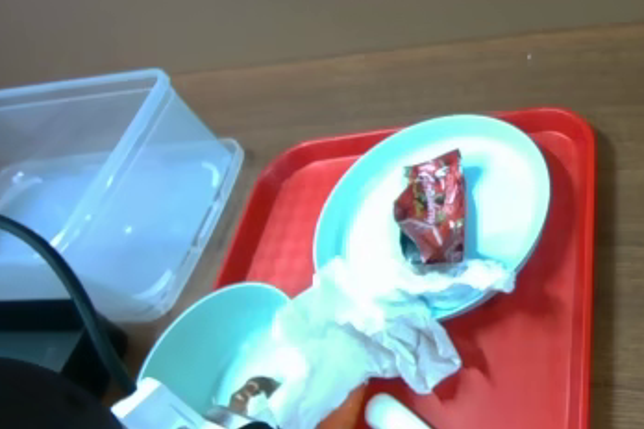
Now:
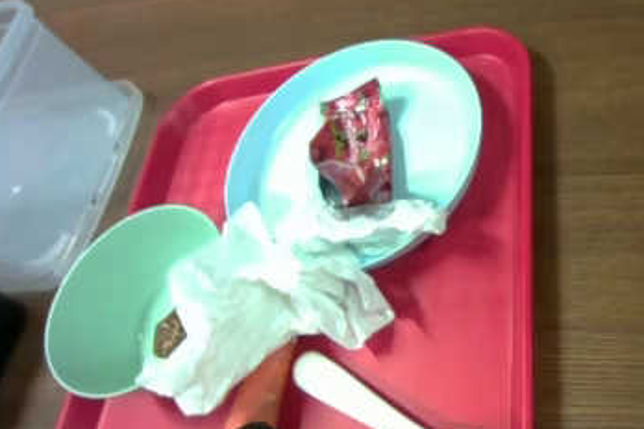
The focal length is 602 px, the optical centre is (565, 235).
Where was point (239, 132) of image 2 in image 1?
[329, 189]
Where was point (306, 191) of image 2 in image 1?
[388, 246]
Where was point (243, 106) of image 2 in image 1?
[332, 166]
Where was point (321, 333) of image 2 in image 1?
[396, 376]
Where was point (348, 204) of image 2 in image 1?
[426, 261]
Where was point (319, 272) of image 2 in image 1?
[398, 320]
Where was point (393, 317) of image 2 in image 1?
[460, 365]
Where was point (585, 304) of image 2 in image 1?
[638, 365]
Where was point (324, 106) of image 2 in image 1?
[408, 170]
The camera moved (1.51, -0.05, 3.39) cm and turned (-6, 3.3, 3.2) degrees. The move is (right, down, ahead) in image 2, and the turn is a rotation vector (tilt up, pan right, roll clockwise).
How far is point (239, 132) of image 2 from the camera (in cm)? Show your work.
In image 1: (329, 189)
Lens distortion: small
With the camera's turn undone = (329, 189) rotated by (6, -3.3, -3.2) degrees = (281, 138)
Parallax in x = 281 - 239 = 42 px
Pixels from centre = 281 - 565 = -284 px
Depth = (focal length * move right - pixels from centre * move ahead) / parallax = (602 * 1.51 - (-284) * 3.39) / 42 = (909.02 - (-962.76)) / 42 = 1871.78 / 42 = 44.6 cm
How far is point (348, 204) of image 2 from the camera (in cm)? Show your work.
In image 1: (426, 261)
Lens distortion: small
With the camera's turn undone = (426, 261) rotated by (6, -3.3, -3.2) degrees = (389, 207)
Parallax in x = 389 - 348 = 41 px
Pixels from centre = 389 - 565 = -176 px
Depth = (focal length * move right - pixels from centre * move ahead) / parallax = (602 * 1.51 - (-176) * 3.39) / 41 = (909.02 - (-596.64)) / 41 = 1505.66 / 41 = 36.7 cm
